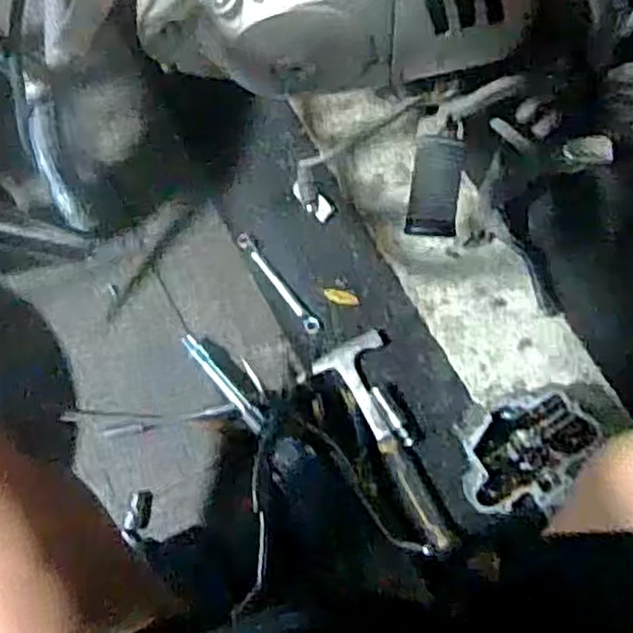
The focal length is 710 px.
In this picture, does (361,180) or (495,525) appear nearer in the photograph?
(495,525)

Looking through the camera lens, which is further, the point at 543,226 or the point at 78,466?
the point at 543,226

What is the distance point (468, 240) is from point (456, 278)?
52 millimetres

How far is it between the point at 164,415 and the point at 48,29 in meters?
0.462

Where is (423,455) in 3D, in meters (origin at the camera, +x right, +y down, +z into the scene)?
(0.124, 0.163, 0.854)

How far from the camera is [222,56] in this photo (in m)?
0.547

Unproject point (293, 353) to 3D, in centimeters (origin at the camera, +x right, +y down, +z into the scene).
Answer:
(-2.9, 4.6, 88.6)

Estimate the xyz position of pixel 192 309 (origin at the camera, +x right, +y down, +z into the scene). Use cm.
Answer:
(-16.0, -1.0, 91.4)

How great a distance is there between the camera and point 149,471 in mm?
849

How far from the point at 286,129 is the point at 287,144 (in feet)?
0.072

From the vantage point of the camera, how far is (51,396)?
0.851 m

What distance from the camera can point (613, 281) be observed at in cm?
90.4

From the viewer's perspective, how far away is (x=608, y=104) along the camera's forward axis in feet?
2.098

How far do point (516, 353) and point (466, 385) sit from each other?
2.92 inches

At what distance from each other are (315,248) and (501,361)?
0.890 ft

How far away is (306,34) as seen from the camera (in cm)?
53.1

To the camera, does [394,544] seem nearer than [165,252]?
Yes

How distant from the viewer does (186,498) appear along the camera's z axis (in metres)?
0.840

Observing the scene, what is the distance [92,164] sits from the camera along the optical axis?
0.945 metres

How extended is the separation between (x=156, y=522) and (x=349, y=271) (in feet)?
1.261

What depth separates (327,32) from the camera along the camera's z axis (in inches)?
20.83
